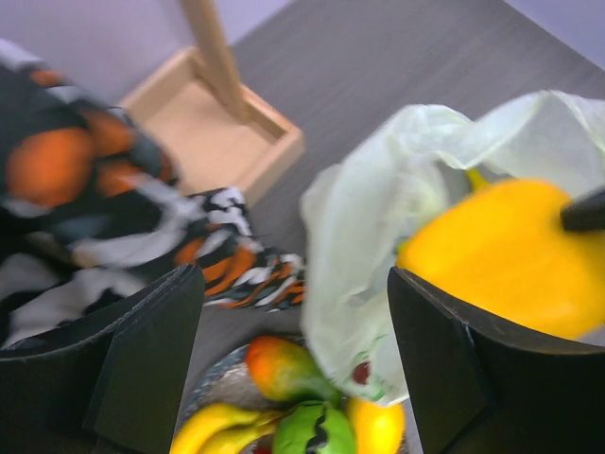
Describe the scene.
A gripper's dark fingers reach over a grey surface where colourful fruits sit on a round plate beside a thin, whitish bag. A large yellow object is on the right, and a black, white and orange patterned cloth is on the left. A light wooden stand with an upright post is at the back.
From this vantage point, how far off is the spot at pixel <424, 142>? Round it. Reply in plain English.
That's 0.37 meters.
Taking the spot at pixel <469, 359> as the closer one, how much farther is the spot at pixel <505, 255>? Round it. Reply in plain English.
Just about 0.06 meters.
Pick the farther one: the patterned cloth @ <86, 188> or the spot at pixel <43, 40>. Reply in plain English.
The spot at pixel <43, 40> is further.
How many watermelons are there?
There is one small green striped one that looks like a watermelon.
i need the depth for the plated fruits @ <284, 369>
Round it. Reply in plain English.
Somewhere near 0.40 meters.
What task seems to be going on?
The gripper seems to be moving fruit between the plate and the whitish bag.
